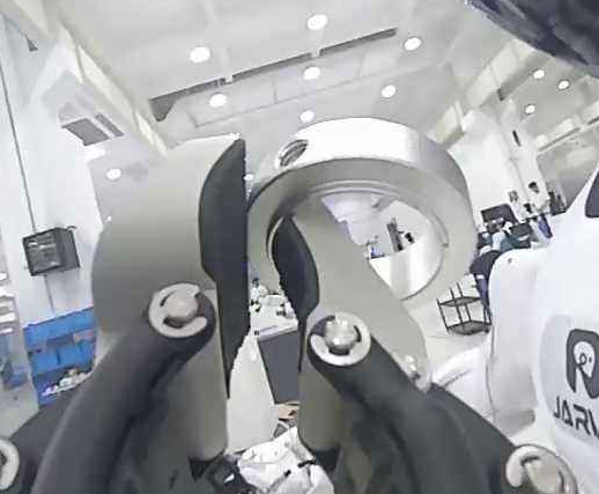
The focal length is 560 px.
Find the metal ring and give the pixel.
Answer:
(371,145)

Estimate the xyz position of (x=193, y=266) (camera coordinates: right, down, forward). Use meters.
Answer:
(-0.019, 0.004, 0.102)

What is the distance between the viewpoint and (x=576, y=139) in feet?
28.741

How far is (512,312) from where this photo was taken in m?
0.557

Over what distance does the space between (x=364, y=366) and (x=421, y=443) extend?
14 mm

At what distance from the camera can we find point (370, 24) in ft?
27.526

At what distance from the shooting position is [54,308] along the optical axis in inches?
265.33

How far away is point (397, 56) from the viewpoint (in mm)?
8908

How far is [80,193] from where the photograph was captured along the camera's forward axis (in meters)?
6.872

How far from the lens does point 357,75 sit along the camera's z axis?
29.404 ft

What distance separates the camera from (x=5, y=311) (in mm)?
6643

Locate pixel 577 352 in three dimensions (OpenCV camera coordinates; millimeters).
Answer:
(137, 51, 285)
